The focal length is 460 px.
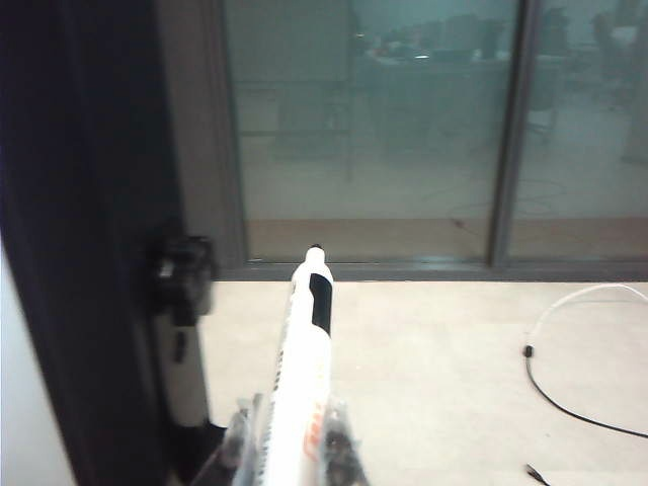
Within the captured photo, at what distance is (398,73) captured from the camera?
164.2cm

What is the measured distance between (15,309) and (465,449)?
4.008 ft

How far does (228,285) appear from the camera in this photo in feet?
6.229

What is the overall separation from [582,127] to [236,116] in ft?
4.144

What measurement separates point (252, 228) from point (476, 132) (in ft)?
3.143

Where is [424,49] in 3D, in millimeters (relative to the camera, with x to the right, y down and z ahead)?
(329, -668, 1604)

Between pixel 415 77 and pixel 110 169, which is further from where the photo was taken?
pixel 415 77

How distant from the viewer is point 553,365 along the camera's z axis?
4.741ft

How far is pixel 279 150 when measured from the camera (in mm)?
1774

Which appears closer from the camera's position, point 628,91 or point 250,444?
point 250,444

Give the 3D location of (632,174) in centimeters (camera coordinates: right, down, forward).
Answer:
(113.6, -25.1, 173.7)

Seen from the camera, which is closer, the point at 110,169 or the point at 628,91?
the point at 110,169

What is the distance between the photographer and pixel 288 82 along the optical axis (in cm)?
166.6

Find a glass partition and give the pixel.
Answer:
(386, 131)

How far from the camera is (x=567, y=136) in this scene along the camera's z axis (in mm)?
1686

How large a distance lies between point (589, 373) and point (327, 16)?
4.662ft

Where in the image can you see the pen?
[303,354]

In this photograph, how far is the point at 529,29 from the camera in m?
1.537

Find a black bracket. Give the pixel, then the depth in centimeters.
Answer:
(182, 273), 11.1 centimeters

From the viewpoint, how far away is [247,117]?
172.7 centimetres
